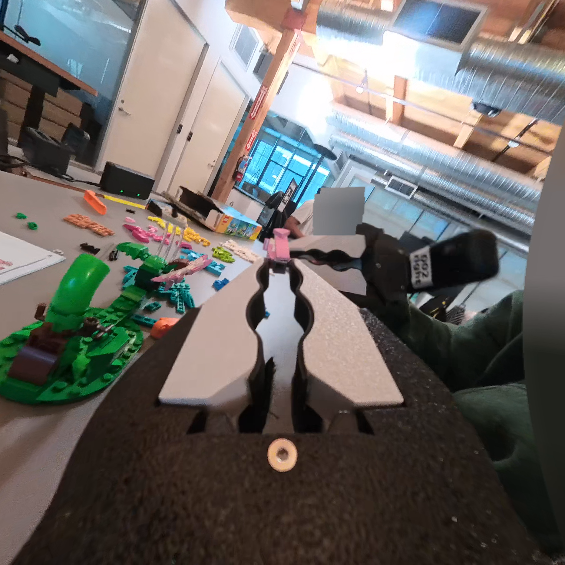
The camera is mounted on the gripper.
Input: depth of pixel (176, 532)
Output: 3.9cm
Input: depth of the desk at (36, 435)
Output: 11.3cm
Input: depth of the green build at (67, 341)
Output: 12.7cm
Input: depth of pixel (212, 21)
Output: 358.1cm
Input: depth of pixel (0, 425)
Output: 11.0cm
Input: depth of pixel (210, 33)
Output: 364.2cm
